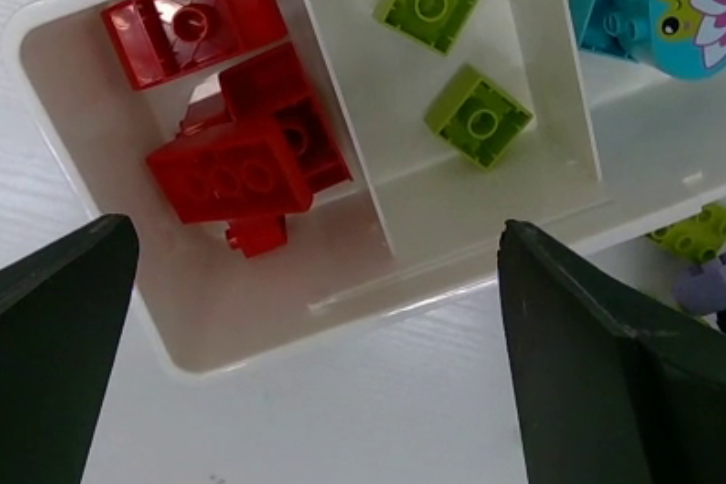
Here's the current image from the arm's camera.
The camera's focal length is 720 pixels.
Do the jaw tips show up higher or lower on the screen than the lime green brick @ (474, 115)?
The jaw tips are lower in the 2D image.
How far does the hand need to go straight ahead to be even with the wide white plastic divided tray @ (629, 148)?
Around 11.0 cm to go.
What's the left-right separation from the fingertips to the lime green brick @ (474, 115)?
6.4 cm to the right or so.
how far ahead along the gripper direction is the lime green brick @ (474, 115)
Looks like 12.4 cm.
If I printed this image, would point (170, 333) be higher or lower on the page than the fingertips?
In the image, point (170, 333) appears lower than the fingertips.
